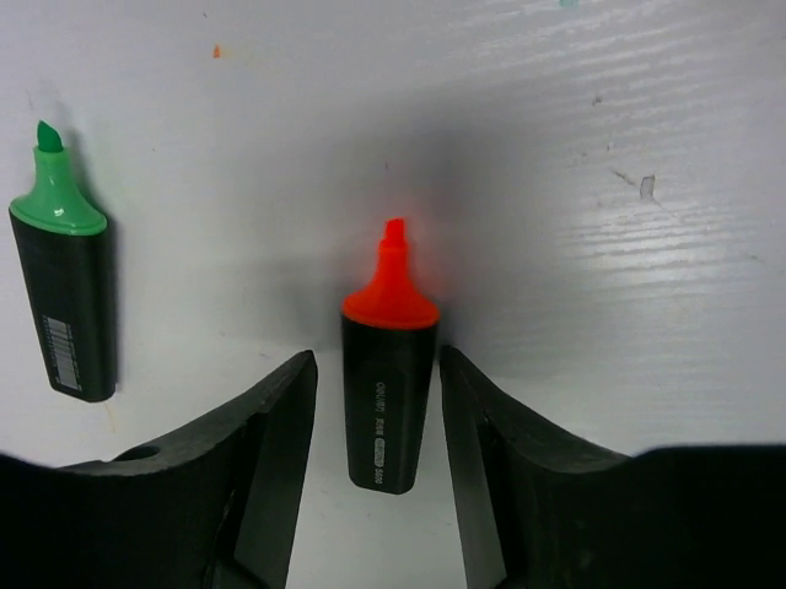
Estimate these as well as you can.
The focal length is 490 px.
<question>What distance separates the green highlighter seen at (64, 244) from the orange cap seen at (391, 303)? Tell me briefly.</question>
<answer>Roughly 96mm.</answer>
<question>Find the depth of the green highlighter. Tell me briefly.</question>
<answer>About 138mm.</answer>
<question>Do you know how wide the green highlighter is? Answer in a sentence.</question>
<answer>My estimate is 26mm.</answer>
<question>At what distance from the camera does the orange cap appear? Tell me briefly.</question>
<answer>Roughly 130mm.</answer>
